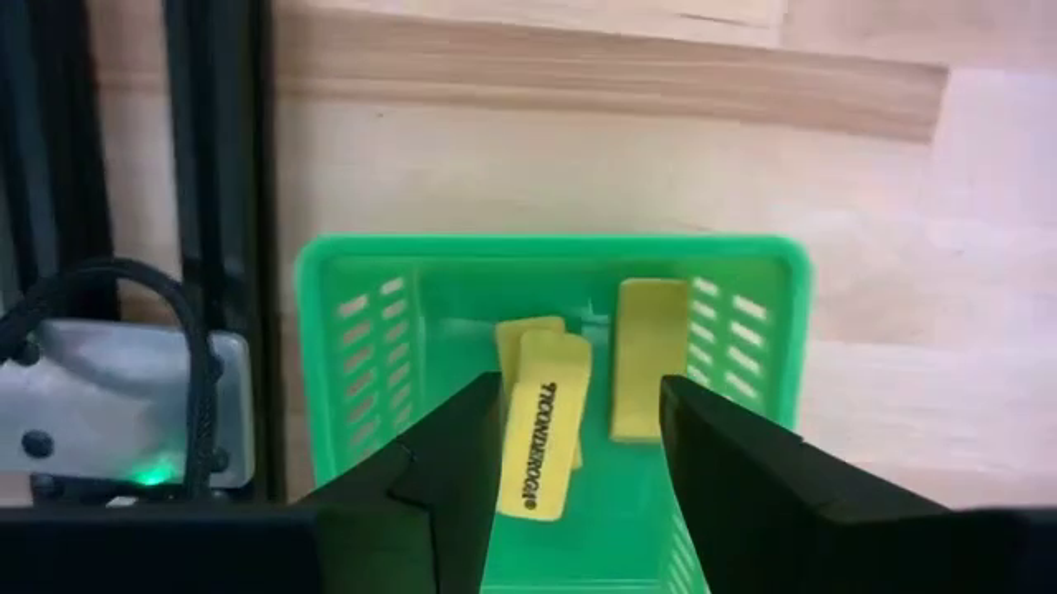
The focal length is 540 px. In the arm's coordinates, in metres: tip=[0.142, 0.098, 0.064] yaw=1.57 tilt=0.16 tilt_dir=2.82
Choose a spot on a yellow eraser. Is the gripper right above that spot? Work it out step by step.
Yellow eraser: pixel (549, 398)
Where the gripper would land: (558, 331)
Error right in the image ≈ -0.003 m
Error up in the image ≈ -0.019 m
Image right, in the arm's axes = (cos(yaw), sin(yaw)) = (cos(1.57), sin(1.57)) = (0.001, 1.000)
Image up, in the arm's axes = (-sin(yaw), cos(yaw)) = (-1.000, 0.001)
Move = error right × image right + error up × image up = -0.003 × (0.001, 1.000) + (-0.019) × (-1.000, 0.001) = (0.019, -0.003) m
Target = tip + move = (0.142, 0.098) + (0.019, -0.003) = (0.161, 0.095) m
Distance to move = √(0.019² + (-0.003)²) = 0.019 m
Lined up (within 0.02 m)? 0.019 < 0.02, so yes
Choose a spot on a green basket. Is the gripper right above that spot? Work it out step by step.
Green basket: pixel (405, 297)
Where the gripper would land: (558, 331)
Error right in the image ≈ -0.047 m
Error up in the image ≈ 0.008 m
Image right, in the arm's axes = (cos(yaw), sin(yaw)) = (cos(1.57), sin(1.57)) = (0.001, 1.000)
Image up, in the arm's axes = (-sin(yaw), cos(yaw)) = (-1.000, 0.001)
Move = error right × image right + error up × image up = -0.047 × (0.001, 1.000) + 0.008 × (-1.000, 0.001) = (-0.008, -0.047) m
Target = tip + move = (0.142, 0.098) + (-0.008, -0.047) = (0.134, 0.051) m
Distance to move = √((-0.008)² + (-0.047)²) = 0.048 m
Lined up (within 0.02 m)? 0.048 ≥ 0.02, so no
